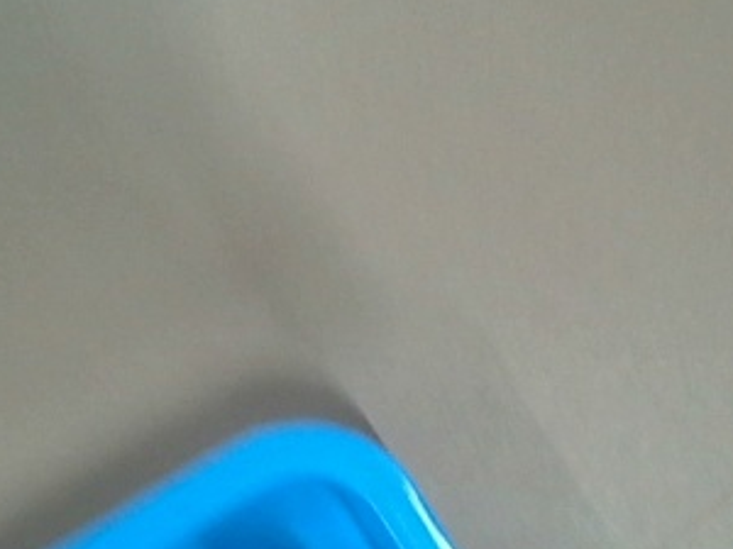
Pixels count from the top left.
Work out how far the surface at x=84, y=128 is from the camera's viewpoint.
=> 283 mm
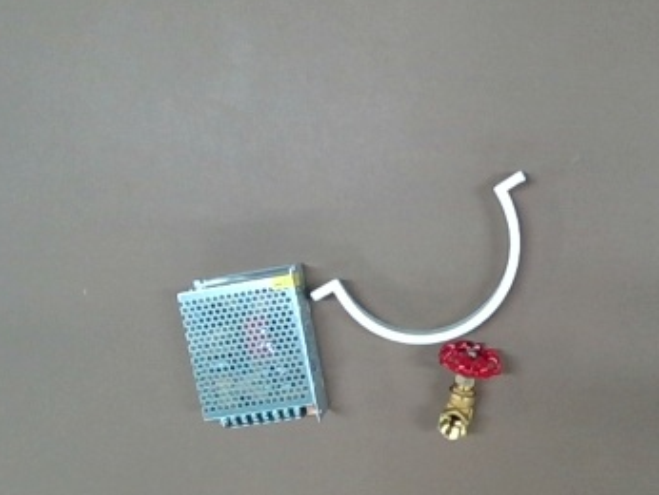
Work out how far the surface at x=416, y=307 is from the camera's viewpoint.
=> 618 mm
